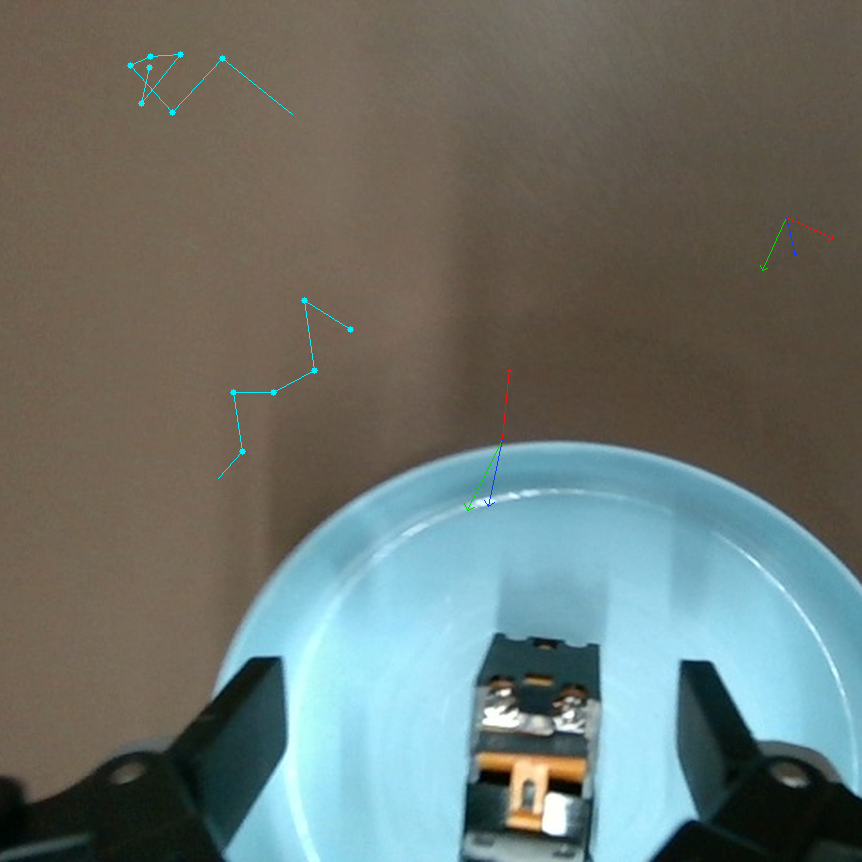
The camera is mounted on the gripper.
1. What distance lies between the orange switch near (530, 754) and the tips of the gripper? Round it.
0.02 m
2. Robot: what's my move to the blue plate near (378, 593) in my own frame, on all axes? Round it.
0.03 m to the left; 0.02 m up; 0.03 m forward
